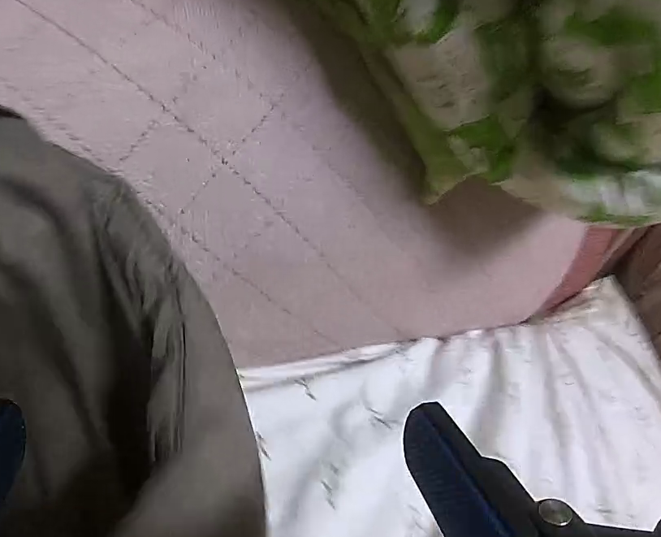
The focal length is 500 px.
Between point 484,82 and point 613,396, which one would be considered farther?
point 613,396

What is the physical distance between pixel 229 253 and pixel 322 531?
152mm

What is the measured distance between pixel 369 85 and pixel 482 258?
5.36 inches

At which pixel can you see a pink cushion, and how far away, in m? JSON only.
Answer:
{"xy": [188, 127], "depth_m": 0.201}

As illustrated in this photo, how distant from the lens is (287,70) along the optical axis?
21.7 cm

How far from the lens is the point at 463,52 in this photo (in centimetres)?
18.2

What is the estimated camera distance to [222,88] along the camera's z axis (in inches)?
8.06

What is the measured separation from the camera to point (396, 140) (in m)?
0.244

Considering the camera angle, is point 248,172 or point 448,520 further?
point 248,172

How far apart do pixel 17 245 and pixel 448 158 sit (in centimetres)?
18.6

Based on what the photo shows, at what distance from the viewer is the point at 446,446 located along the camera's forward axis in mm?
96

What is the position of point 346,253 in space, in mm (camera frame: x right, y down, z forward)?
(8, -8, 257)

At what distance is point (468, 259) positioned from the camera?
0.994 ft

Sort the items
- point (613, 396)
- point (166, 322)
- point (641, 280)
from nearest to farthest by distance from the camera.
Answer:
point (166, 322)
point (613, 396)
point (641, 280)

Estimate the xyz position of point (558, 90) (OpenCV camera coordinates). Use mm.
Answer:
(102, -74, 191)

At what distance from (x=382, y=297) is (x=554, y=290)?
19.0 cm

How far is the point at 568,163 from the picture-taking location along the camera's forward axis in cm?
20.5

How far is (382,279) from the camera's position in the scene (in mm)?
279
